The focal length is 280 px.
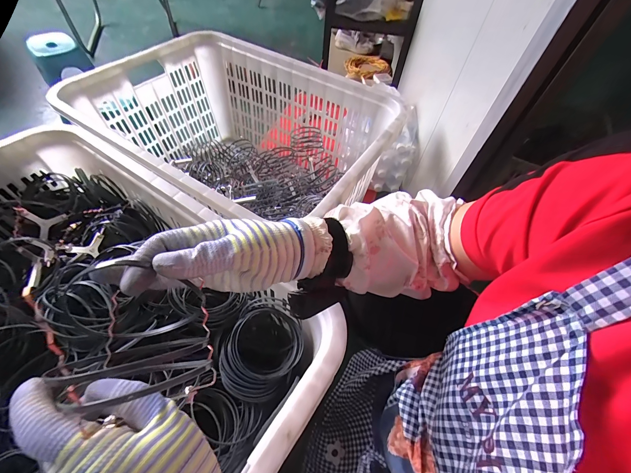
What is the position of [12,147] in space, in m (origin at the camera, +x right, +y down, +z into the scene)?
(-0.650, -0.192, 0.597)

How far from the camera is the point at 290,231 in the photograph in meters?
0.263

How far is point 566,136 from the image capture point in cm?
101.4

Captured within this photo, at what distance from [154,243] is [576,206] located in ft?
1.023

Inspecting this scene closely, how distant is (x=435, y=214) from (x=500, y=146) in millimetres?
417

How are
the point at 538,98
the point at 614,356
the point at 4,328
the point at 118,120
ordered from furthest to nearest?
the point at 118,120, the point at 538,98, the point at 4,328, the point at 614,356

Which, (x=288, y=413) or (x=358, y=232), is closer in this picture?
(x=358, y=232)

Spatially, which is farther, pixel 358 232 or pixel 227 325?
pixel 227 325

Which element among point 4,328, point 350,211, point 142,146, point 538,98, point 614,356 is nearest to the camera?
point 614,356

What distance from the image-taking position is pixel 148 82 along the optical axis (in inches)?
34.81

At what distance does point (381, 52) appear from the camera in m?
1.707

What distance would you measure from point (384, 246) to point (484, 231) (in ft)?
0.319

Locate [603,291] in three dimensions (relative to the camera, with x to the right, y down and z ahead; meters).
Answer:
(0.176, 0.034, 0.170)

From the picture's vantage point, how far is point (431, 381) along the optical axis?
1.191 feet

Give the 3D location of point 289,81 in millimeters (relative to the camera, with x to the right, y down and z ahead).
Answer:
(-86, -502, 901)

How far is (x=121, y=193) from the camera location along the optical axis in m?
0.659

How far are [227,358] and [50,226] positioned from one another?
0.489 meters

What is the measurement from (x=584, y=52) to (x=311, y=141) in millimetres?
679

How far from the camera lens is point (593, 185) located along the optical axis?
19.0 centimetres

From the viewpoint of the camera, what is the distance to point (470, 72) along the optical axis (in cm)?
90.0

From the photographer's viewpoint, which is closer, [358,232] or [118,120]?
[358,232]

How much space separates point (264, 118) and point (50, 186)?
2.274ft

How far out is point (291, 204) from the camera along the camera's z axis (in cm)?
89.9
